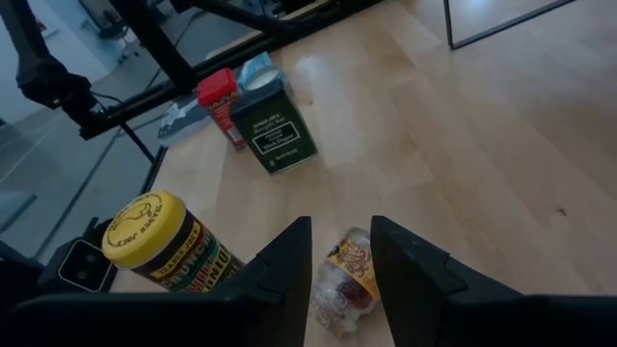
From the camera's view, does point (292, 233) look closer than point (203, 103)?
Yes

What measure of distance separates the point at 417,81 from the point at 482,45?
8.3cm

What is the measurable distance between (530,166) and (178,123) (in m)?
0.481

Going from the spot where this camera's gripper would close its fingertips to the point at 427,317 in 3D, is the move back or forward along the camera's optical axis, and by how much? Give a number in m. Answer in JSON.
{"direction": "back", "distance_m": 0.045}

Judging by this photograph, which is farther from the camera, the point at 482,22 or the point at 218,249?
the point at 482,22

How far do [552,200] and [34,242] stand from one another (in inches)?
116.23

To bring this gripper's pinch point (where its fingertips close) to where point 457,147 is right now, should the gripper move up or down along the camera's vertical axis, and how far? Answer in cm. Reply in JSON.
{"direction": "up", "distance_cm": 4.2}

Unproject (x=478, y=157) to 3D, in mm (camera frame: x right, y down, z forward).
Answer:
(135, -15, 250)

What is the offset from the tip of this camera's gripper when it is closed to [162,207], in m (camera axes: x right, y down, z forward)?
(-0.097, 0.000, 0.071)

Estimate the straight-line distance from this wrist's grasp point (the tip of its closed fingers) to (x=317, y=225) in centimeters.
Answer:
16.1

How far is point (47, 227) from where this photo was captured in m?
2.269

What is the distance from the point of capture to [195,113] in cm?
51.8

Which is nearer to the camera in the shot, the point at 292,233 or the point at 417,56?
the point at 292,233

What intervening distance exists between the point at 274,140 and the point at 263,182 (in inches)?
2.04

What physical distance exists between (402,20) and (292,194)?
34.4cm

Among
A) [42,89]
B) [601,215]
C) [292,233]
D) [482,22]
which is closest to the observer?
[292,233]

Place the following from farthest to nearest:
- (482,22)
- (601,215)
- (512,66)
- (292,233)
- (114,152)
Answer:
(114,152), (482,22), (512,66), (601,215), (292,233)

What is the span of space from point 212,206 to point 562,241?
306 millimetres

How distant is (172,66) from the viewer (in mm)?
604

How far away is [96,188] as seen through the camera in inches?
94.55

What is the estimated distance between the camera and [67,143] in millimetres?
3310

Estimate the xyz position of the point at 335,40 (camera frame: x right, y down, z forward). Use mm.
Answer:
(41, -230, 526)

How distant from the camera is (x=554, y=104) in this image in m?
0.256

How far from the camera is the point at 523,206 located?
0.684 ft

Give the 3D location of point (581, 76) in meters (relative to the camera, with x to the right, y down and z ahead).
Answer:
(0.232, -0.085, 0.264)

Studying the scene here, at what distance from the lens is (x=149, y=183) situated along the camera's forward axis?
44.1 cm

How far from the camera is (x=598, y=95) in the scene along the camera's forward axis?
0.804 ft
